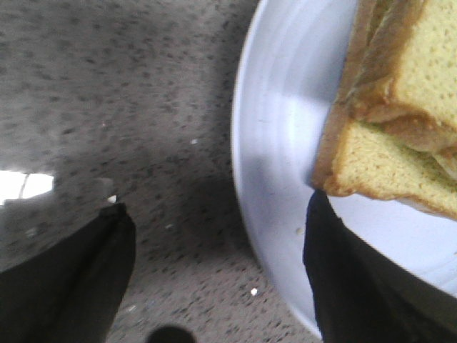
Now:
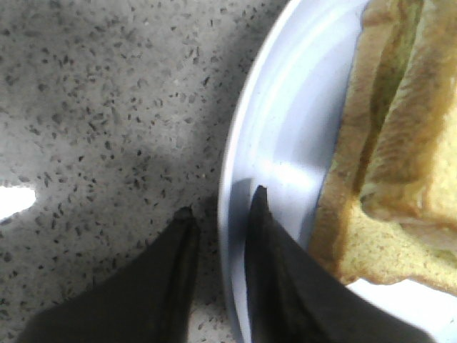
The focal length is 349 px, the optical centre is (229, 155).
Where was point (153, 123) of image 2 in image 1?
[181, 58]
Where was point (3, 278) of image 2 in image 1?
[70, 174]
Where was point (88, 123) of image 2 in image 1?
[131, 57]
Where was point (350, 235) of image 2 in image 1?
[348, 153]
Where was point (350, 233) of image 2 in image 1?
[347, 151]
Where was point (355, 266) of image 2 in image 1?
[352, 180]
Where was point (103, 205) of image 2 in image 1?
[144, 123]
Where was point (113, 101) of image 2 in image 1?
[149, 40]
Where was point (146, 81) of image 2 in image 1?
[175, 24]
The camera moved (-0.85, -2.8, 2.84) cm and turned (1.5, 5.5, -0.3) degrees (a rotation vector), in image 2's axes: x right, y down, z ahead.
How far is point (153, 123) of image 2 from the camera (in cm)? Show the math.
Match in image 1: (181, 58)
Lens distortion: small
Without the rotation = (181, 58) rotated by (-1.5, -5.5, 0.3) degrees = (147, 66)
Parallax in y = 66 - 123 = -57 px
Pixels from centre = 66 - 155 = -89 px
Depth = (focal length × move down - pixels from centre × move ahead) / parallax = (349 × (-2.8) - (-89) × 2.84) / (-57) = (-977.2 - (-252.76)) / (-57) = -724.44 / (-57) = 12.7 cm
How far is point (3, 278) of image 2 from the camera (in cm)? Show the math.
Match in image 1: (70, 174)
Lens distortion: small
Without the rotation = (70, 174) rotated by (-1.5, -5.5, 0.3) degrees = (27, 183)
Parallax in y = 183 - 278 = -95 px
Pixels from centre = 183 - 155 = 28 px
Depth = (focal length × move down - pixels from centre × move ahead) / parallax = (349 × (-2.8) - 28 × 2.84) / (-95) = (-977.2 - 79.52) / (-95) = -1056.72 / (-95) = 11.1 cm
